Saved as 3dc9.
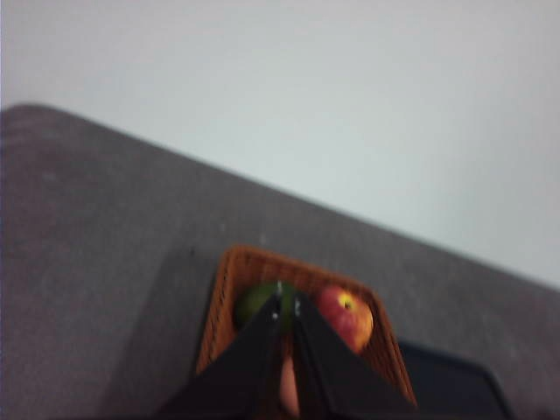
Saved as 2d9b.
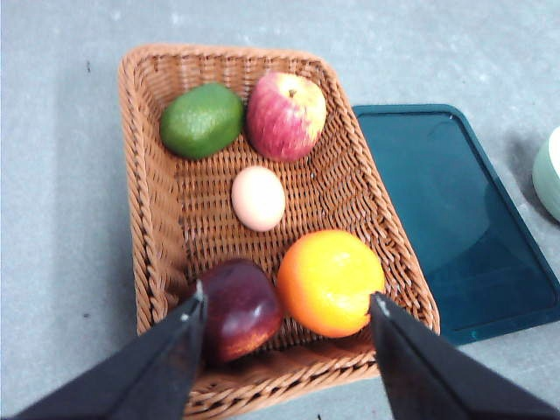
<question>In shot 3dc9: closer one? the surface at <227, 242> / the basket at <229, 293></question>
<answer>The basket at <229, 293>.</answer>
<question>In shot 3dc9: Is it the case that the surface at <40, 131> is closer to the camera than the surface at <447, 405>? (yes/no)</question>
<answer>No.</answer>
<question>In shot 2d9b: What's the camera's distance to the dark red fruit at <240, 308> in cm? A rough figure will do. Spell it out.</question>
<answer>Twenty-five centimetres.</answer>
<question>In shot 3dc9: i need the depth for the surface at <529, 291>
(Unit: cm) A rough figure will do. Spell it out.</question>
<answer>Eighty-four centimetres.</answer>
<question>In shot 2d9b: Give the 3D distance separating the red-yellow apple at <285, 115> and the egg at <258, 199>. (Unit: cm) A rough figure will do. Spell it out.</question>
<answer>Seven centimetres.</answer>
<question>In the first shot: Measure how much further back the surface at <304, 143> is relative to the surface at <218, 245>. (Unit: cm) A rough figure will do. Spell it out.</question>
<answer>Eighteen centimetres.</answer>
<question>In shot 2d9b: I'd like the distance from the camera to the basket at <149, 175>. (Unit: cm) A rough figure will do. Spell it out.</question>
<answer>Twenty-nine centimetres.</answer>
